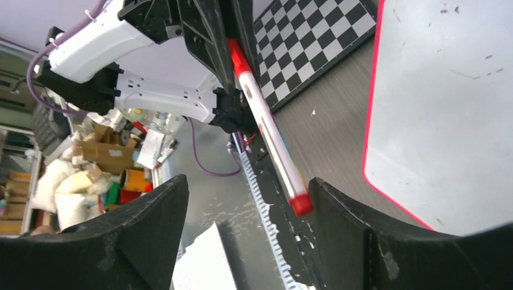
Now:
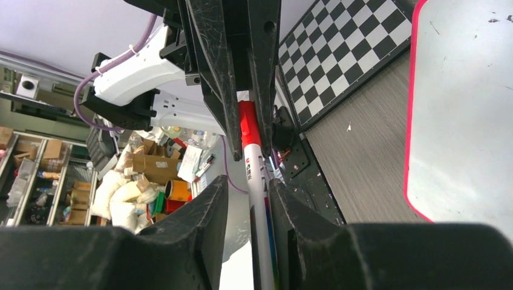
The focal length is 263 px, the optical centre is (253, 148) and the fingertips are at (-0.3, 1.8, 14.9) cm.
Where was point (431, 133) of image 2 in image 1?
[389, 113]
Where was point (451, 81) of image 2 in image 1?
[408, 64]
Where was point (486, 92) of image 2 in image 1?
[435, 74]
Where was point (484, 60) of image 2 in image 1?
[434, 45]
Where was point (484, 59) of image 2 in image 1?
[435, 45]
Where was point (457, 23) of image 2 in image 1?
[415, 12]
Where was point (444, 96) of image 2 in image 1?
[401, 78]
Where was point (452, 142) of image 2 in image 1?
[406, 120]
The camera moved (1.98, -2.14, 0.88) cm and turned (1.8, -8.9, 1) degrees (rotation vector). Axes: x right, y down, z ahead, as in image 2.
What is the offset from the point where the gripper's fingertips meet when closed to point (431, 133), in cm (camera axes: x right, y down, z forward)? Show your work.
In image 1: (389, 113)
Lens distortion: small
Without the rotation = (389, 113) rotated by (-1.8, 8.9, -1) degrees = (444, 115)
Parallax in y = 115 - 133 = -18 px
Pixels from centre = 115 - 148 = -33 px
Depth = (focal length * move down - pixels from centre * move ahead) / parallax = (263 * (-2.14) - (-33) * 0.88) / (-18) = (-562.82 - (-29.04)) / (-18) = -533.78 / (-18) = 29.7 cm
Right of the camera: about 20.4 cm
Down from the camera: about -1.7 cm
Offset = (right, down, depth) - fingertips = (20.4, -1.7, 29.7) - (-0.3, 1.8, 14.9) = (20.7, -3.5, 14.8) cm
Would the fingertips close on that exact spot? no
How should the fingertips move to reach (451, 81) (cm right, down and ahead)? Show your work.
In image 1: (408, 64)
Lens distortion: small
Without the rotation = (408, 64) rotated by (-1.8, 8.9, -1) degrees = (465, 61)
Parallax in y = 61 - 81 = -20 px
Pixels from centre = 61 - 148 = -87 px
Depth = (focal length * move down - pixels from centre * move ahead) / parallax = (263 * (-2.14) - (-87) * 0.88) / (-20) = (-562.82 - (-76.56)) / (-20) = -486.26 / (-20) = 24.3 cm
Right of the camera: about 18.6 cm
Down from the camera: about -6.3 cm
Offset = (right, down, depth) - fingertips = (18.6, -6.3, 24.3) - (-0.3, 1.8, 14.9) = (18.9, -8.1, 9.4) cm
Would the fingertips close on that exact spot? no
